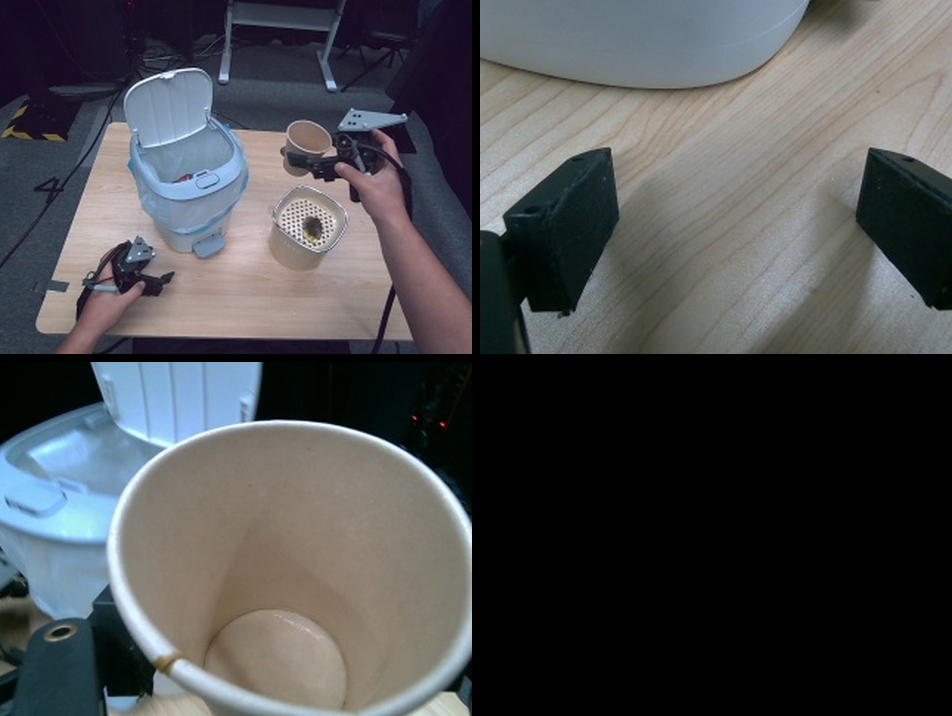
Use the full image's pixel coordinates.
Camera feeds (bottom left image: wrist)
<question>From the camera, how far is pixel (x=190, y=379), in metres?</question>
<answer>0.267 m.</answer>
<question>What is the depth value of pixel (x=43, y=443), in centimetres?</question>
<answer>27.5 cm.</answer>
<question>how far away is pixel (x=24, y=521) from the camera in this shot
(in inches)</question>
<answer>7.1 in.</answer>
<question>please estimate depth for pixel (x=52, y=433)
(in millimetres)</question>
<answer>283 mm.</answer>
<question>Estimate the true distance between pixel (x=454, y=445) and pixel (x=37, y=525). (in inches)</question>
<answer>83.3 in.</answer>
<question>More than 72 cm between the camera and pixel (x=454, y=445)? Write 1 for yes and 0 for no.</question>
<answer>1</answer>
